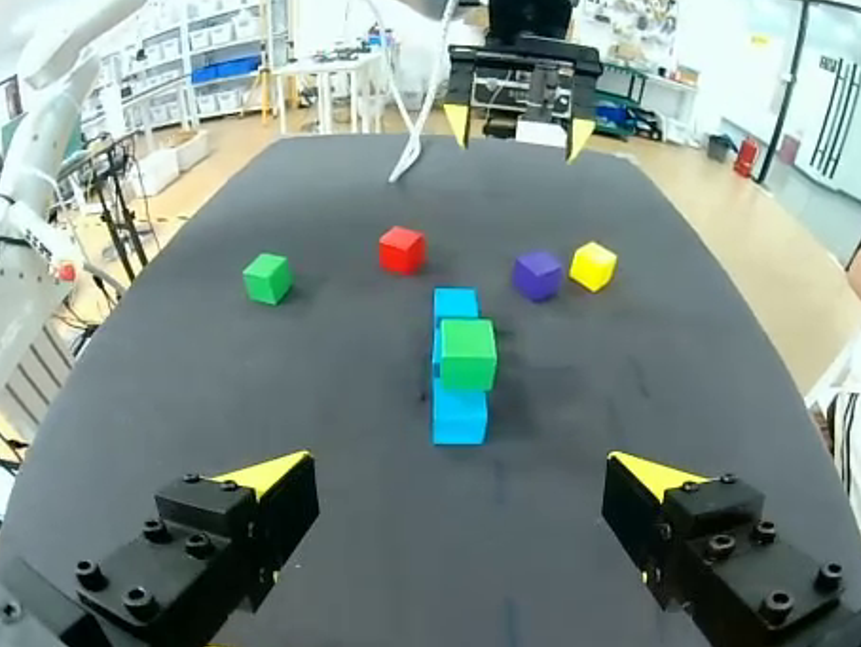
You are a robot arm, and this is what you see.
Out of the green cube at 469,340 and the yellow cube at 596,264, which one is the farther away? The yellow cube is deeper.
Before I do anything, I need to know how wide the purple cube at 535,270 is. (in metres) About 0.043 m, judging by the image.
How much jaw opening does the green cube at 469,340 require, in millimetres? About 29 mm.
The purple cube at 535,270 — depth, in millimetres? I'd estimate 331 mm.
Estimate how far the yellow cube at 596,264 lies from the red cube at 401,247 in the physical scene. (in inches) Around 6.9 in, point to point.
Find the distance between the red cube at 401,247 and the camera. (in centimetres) That's 34.1 cm.
